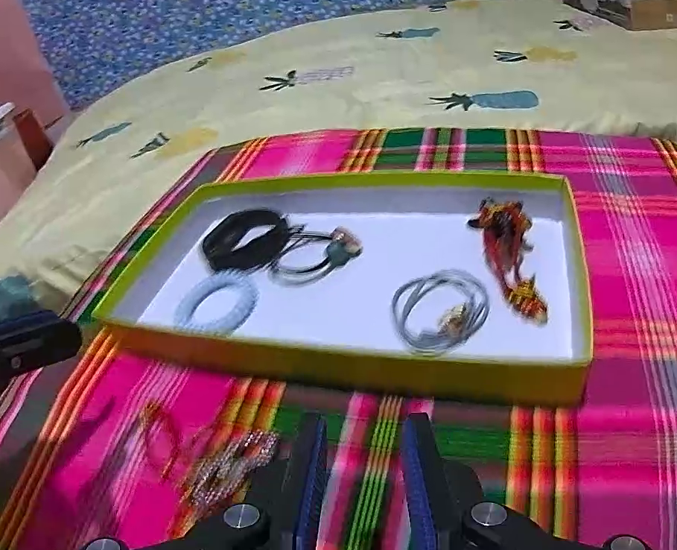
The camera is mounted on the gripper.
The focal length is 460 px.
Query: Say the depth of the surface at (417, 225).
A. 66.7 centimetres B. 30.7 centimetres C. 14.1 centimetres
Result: B
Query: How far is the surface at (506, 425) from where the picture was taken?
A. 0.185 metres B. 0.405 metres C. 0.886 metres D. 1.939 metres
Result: A
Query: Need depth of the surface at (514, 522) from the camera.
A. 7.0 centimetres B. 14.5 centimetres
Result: A
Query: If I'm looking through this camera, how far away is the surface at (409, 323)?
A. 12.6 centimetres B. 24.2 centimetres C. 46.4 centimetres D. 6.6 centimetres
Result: B
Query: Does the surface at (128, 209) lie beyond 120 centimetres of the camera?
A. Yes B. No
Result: B
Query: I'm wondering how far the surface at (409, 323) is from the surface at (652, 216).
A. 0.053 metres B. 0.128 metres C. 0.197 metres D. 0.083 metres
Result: C
